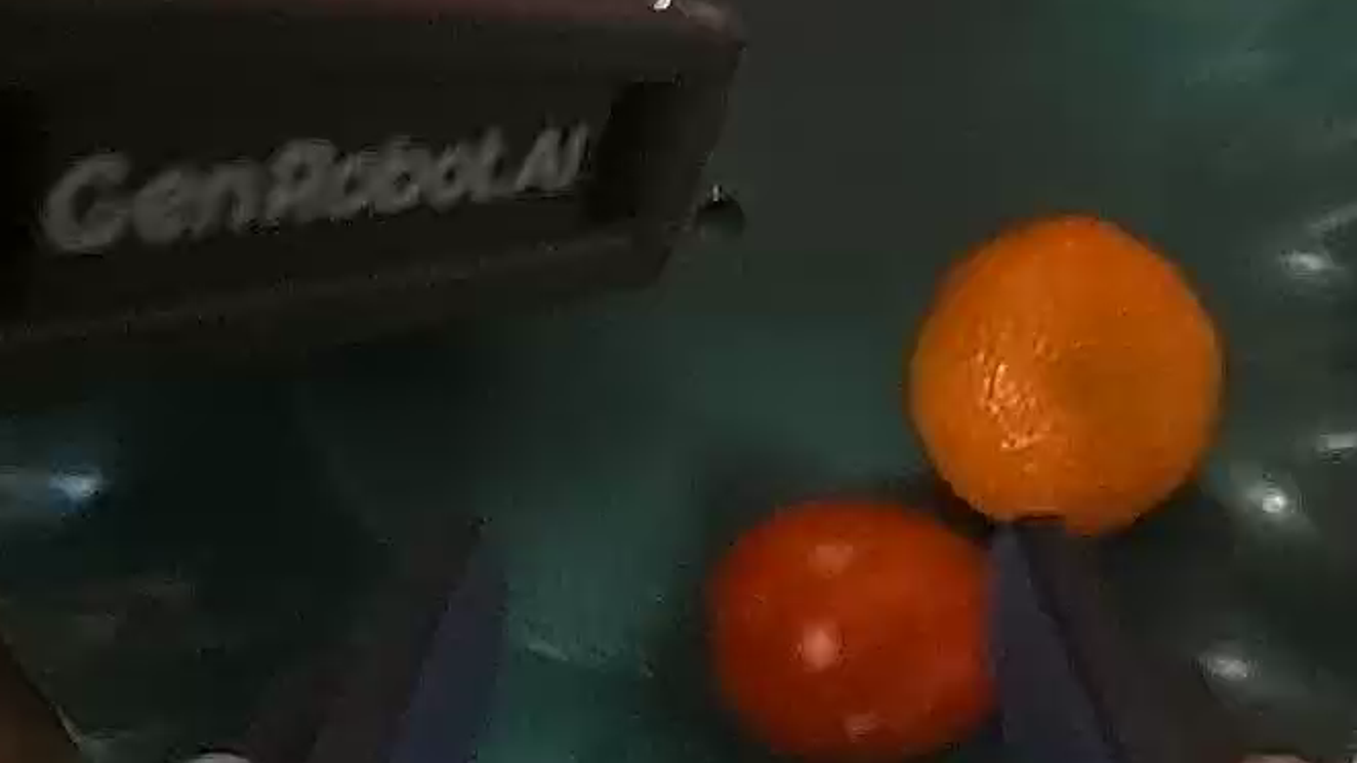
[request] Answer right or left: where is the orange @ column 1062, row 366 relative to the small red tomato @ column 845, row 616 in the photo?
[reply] right
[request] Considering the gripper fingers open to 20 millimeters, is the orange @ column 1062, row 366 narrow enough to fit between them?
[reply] nope
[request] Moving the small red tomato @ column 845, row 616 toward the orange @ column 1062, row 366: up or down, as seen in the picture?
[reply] up
